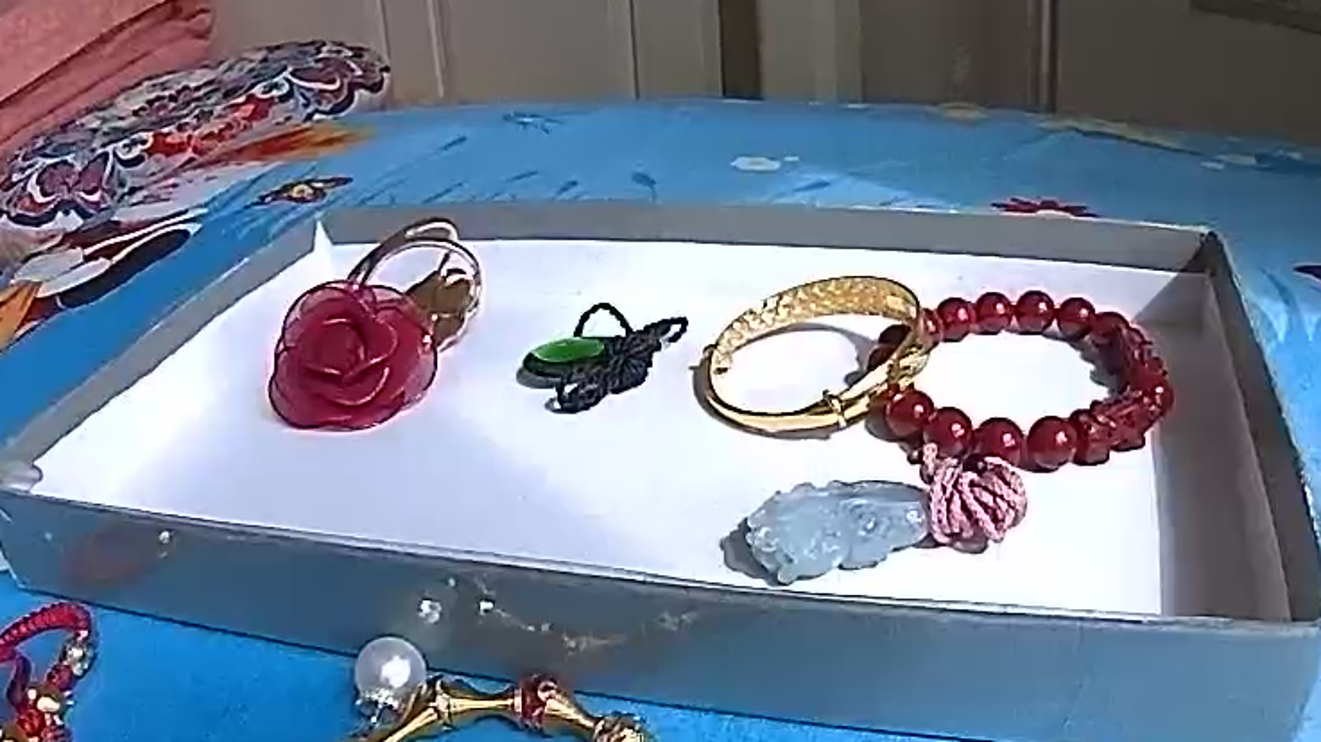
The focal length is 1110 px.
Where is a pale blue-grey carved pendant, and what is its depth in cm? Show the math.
Position in the image: (820, 527)
Endpoints: (747, 545), (923, 505)
Apparent size = √((923 - 747)² + (545 - 505)²) = 180 px
Actual size ≈ 3.6 cm
Depth = focal length · actual size / apparent size = 1110 · 3.6 / 180 = 22.2 cm
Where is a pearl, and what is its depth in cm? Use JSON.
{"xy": [393, 672], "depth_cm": 19.1}
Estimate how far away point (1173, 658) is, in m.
0.164
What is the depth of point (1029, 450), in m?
0.244
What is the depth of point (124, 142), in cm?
67.9
